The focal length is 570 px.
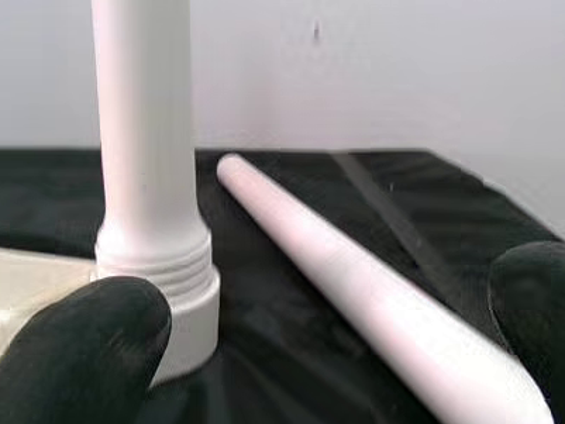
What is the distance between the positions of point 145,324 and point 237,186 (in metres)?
0.390

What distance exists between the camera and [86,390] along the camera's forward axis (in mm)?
67

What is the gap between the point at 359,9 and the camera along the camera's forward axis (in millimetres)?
604

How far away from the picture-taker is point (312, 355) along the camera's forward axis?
0.283m

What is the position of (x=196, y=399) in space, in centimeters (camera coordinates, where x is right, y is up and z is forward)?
(-3.7, -8.1, 24.4)

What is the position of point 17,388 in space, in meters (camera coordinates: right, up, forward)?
(-0.030, -0.020, 0.063)

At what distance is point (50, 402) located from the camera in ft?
0.204

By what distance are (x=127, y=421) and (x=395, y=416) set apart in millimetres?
188

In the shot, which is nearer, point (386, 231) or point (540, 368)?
point (540, 368)

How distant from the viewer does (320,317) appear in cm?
31.9

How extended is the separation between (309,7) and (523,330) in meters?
0.562

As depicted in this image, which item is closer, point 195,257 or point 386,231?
point 195,257

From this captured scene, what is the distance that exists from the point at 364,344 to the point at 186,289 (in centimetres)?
10.0

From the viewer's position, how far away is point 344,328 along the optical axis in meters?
0.310

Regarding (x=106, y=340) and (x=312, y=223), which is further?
(x=312, y=223)

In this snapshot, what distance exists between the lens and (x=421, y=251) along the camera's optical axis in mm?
407

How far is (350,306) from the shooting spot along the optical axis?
0.984ft

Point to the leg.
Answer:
[395, 313]
